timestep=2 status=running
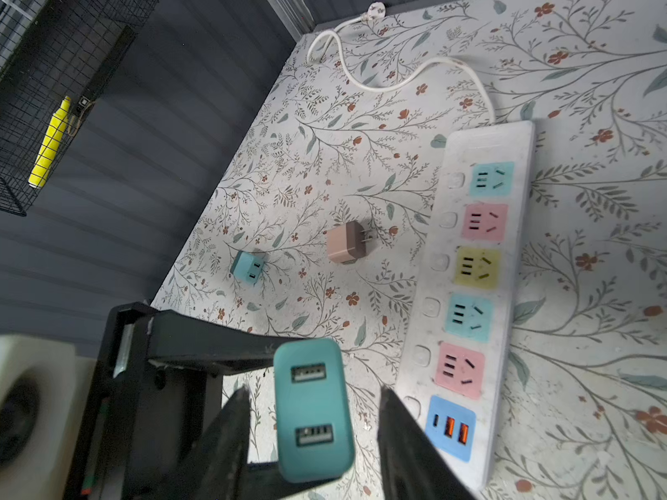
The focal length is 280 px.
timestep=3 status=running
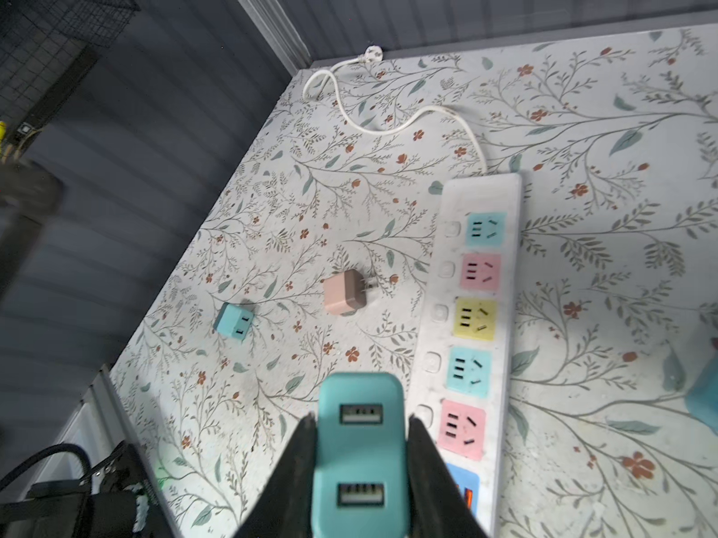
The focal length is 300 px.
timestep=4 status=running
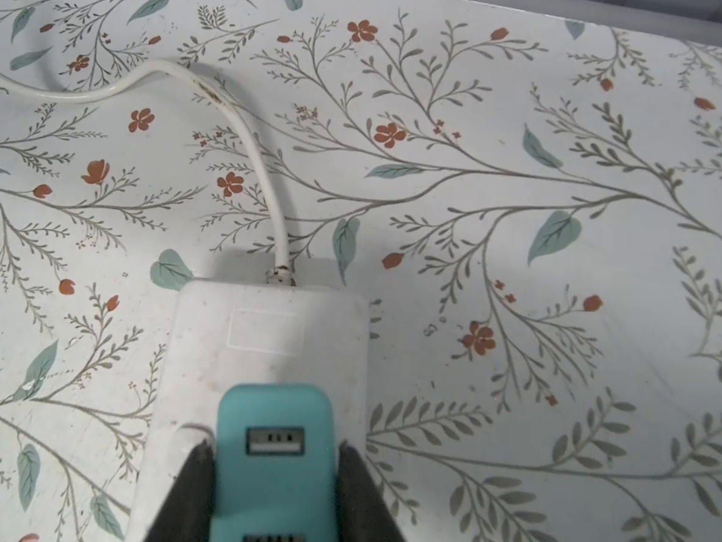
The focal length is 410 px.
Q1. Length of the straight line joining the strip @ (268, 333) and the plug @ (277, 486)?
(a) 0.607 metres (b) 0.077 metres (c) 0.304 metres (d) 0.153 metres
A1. b

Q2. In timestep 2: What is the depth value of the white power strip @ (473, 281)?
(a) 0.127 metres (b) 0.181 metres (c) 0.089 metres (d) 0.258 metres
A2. d

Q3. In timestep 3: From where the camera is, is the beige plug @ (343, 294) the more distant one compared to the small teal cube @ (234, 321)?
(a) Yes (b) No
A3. b

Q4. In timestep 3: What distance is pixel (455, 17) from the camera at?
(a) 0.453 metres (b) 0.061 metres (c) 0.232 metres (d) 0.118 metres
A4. a

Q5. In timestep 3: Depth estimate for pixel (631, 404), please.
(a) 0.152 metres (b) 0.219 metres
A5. b

